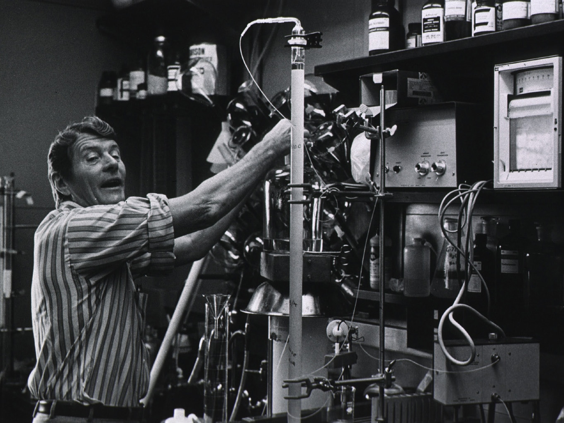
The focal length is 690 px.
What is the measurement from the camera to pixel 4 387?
3.50 m

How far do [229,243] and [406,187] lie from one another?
1.10 m

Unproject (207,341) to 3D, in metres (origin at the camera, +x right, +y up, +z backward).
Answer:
(-0.23, -0.41, -2.19)

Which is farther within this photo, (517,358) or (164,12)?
(164,12)

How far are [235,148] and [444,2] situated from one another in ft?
3.93

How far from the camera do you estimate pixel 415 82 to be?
6.51 feet

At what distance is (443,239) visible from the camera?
219 cm

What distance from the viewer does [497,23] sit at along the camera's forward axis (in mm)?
1785

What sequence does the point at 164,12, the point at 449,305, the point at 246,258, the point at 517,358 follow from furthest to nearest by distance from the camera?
the point at 164,12
the point at 246,258
the point at 449,305
the point at 517,358

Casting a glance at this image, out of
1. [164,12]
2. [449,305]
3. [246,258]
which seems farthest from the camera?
[164,12]

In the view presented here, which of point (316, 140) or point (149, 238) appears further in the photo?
point (316, 140)

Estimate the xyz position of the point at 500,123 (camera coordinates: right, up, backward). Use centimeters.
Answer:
(56, 23, -176)

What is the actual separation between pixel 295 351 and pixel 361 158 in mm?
793

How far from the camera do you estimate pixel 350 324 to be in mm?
1892

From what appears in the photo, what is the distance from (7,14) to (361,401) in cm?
263

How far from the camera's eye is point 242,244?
293 centimetres

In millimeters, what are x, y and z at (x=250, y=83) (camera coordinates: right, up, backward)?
(-133, 546, -2931)

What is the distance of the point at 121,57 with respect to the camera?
3804mm

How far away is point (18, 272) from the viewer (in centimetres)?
368

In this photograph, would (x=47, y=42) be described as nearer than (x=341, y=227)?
No

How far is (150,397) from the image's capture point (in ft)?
10.4

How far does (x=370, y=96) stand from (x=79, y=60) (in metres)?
2.14

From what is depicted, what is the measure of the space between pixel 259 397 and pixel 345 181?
1.16 metres
